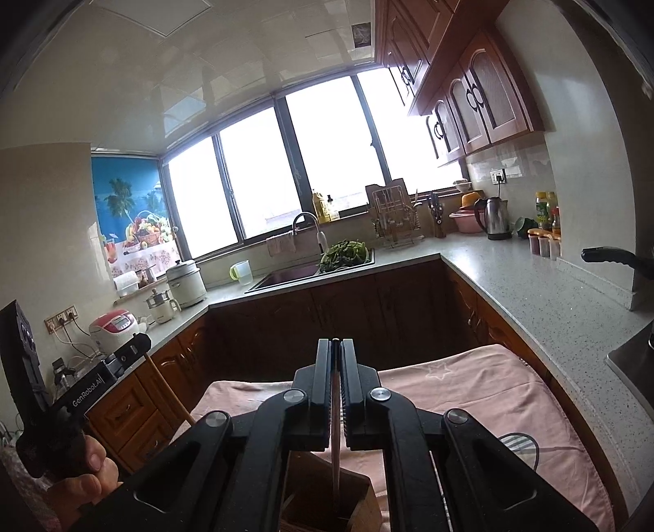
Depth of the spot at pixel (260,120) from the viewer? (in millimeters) 1817 millimeters.
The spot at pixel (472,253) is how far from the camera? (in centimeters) 102.5 centimeters.
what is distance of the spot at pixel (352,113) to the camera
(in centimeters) 171.6 centimeters.
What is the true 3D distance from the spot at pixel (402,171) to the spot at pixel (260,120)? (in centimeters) 129.9 centimeters.
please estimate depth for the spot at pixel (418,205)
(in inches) 59.6 inches.
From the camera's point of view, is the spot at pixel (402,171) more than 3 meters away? No.
